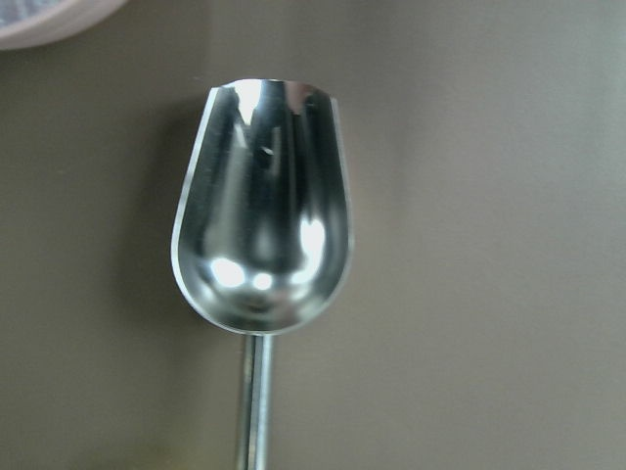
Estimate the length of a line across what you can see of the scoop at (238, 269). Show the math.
Physical span ≈ 9.7 cm
Endpoints: (171, 254), (336, 291)
Span in the image = √((336 − 171)² + (291 − 254)²) = 169 px
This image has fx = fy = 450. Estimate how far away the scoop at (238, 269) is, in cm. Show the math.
Depth = focal length × physical span ÷ span in the image = 450 × 9.7 ÷ 169 = 25.8 cm
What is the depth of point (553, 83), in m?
0.288
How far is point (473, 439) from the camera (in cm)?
32.2
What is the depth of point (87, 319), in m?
0.292
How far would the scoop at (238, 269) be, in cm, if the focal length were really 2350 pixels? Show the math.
Depth = focal length × physical span ÷ span in the image = 2350 × 9.7 ÷ 169 = 134.9 cm
